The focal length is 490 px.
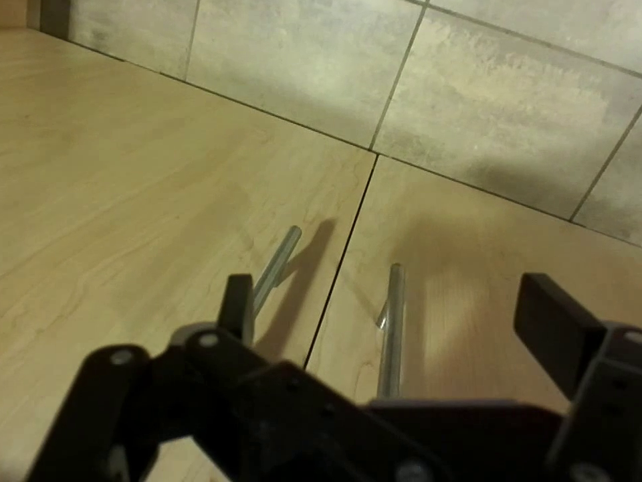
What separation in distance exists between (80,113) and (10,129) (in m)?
0.09

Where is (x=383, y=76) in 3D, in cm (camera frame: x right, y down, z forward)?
(9.9, -26.3, 79.3)

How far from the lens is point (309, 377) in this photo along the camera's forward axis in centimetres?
9.5

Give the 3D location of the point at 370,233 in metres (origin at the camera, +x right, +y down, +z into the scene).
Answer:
(0.049, -0.008, 0.495)

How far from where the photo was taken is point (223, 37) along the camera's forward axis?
0.81 m

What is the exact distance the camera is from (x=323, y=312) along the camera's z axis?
363 mm

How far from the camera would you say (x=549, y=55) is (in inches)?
29.05

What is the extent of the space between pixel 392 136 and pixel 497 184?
191 millimetres

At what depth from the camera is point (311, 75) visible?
2.668ft

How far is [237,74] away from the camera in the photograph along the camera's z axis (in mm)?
835

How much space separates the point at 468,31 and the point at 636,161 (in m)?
0.33

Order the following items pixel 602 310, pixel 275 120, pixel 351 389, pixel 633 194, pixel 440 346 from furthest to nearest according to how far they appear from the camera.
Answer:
1. pixel 633 194
2. pixel 275 120
3. pixel 602 310
4. pixel 440 346
5. pixel 351 389

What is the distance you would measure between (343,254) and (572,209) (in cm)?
54.5

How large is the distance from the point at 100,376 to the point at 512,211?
66.3cm

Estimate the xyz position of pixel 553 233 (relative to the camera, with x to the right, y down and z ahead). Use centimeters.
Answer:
(30.2, -1.0, 65.9)

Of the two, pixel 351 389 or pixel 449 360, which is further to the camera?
pixel 449 360

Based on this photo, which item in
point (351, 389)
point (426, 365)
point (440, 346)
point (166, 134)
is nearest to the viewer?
point (351, 389)

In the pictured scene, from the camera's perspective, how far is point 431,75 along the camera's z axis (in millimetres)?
779

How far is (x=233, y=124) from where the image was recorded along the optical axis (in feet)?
2.13

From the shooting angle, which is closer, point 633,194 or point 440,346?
point 440,346

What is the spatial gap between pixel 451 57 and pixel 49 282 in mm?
668

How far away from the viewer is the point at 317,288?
0.38m

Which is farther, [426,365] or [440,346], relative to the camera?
[440,346]
